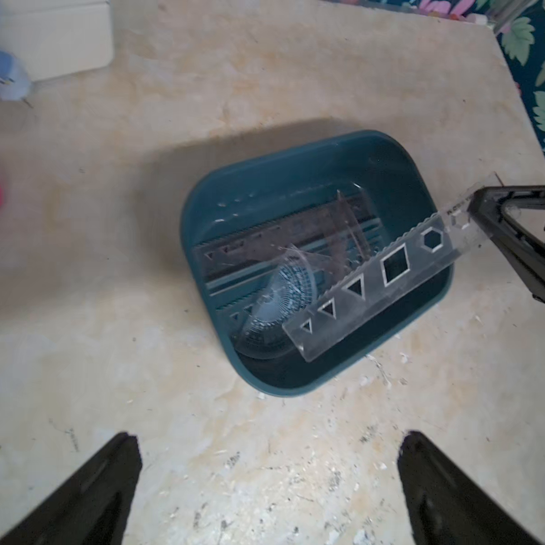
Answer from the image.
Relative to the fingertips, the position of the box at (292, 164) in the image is higher.
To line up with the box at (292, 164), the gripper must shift right.
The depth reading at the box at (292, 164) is 26.9 cm.
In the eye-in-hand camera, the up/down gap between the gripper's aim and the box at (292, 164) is 4.7 cm up.
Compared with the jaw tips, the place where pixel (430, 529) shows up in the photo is lower.
